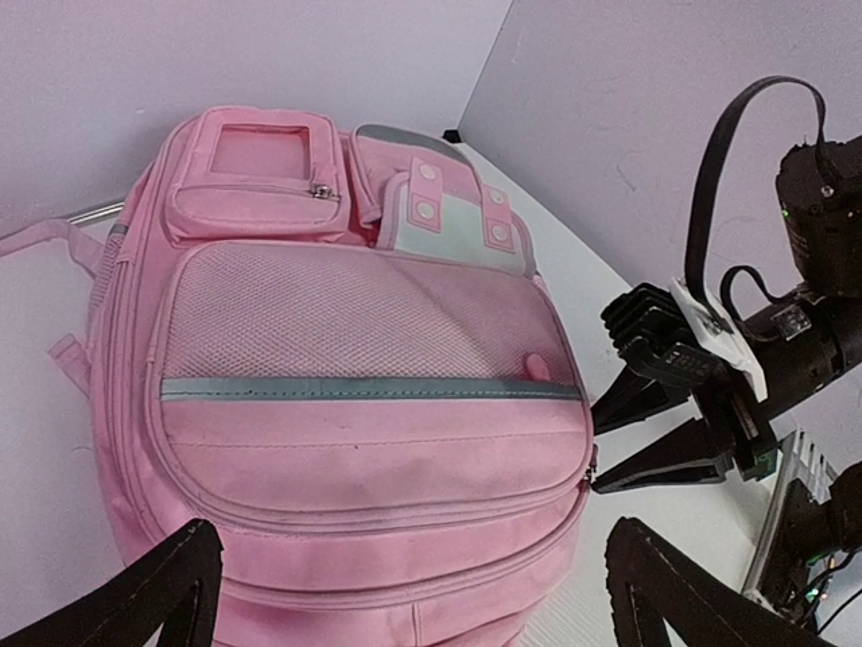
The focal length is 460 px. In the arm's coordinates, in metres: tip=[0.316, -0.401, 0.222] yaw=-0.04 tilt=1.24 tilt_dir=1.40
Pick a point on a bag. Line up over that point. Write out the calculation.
Bag: pixel (369, 411)
Spot straight below the gripper: (335, 604)
Offset right in the picture ≈ -0.002 m
Offset up in the picture ≈ 0.072 m
Picture right, in the arm's axes = (cos(yaw), sin(yaw)) = (cos(-0.04), sin(-0.04)) = (0.999, -0.040)
Picture up, in the arm's axes = (-sin(yaw), cos(yaw)) = (0.040, 0.999)
Move = offset right × picture right + offset up × picture up = -0.002 × (0.999, -0.040) + 0.072 × (0.040, 0.999) = (0.001, 0.072) m
Target = tip + move = (0.316, -0.401) + (0.001, 0.072) = (0.317, -0.329) m
Length of the move = √(0.001² + 0.072²) = 0.072 m
Already lined up (within 0.02 m)? 0.072 ≥ 0.02, so no
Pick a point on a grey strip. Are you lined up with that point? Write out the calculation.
Grey strip: pixel (288, 390)
Spot straight below the gripper: (335, 604)
Offset right in the picture ≈ -0.035 m
Offset up in the picture ≈ 0.075 m
Picture right, in the arm's axes = (cos(yaw), sin(yaw)) = (cos(-0.04), sin(-0.04)) = (0.999, -0.040)
Picture up, in the arm's axes = (-sin(yaw), cos(yaw)) = (0.040, 0.999)
Move = offset right × picture right + offset up × picture up = -0.035 × (0.999, -0.040) + 0.075 × (0.040, 0.999) = (-0.032, 0.076) m
Target = tip + move = (0.316, -0.401) + (-0.032, 0.076) = (0.284, -0.325) m
Length of the move = √((-0.032)² + 0.076²) = 0.082 m
Lined up (within 0.02 m)? 0.082 ≥ 0.02, so no
